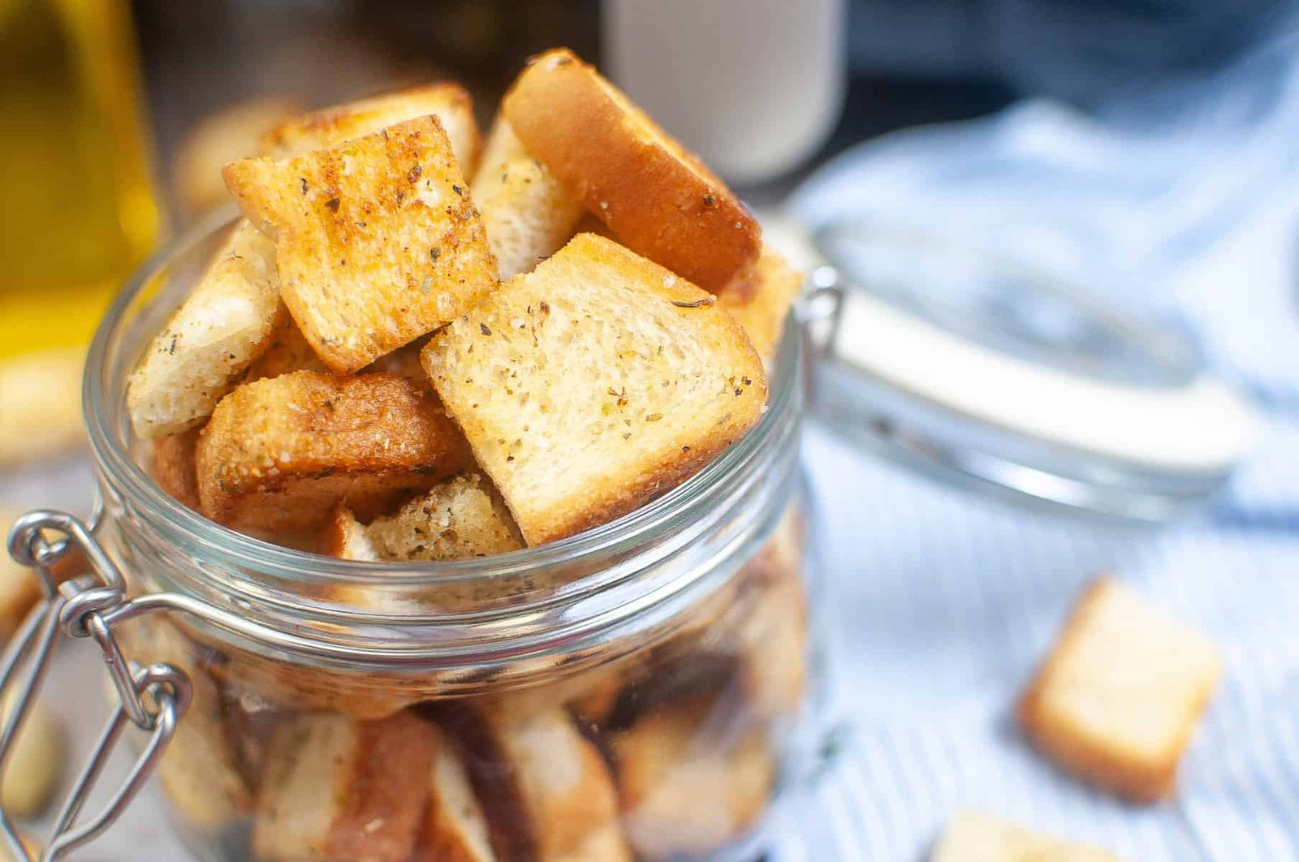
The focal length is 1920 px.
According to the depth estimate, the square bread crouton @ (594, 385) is 24 cm from the camera.
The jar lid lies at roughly 38 cm from the camera.
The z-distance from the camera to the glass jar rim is 23 cm.
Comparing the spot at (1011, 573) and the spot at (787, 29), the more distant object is the spot at (787, 29).
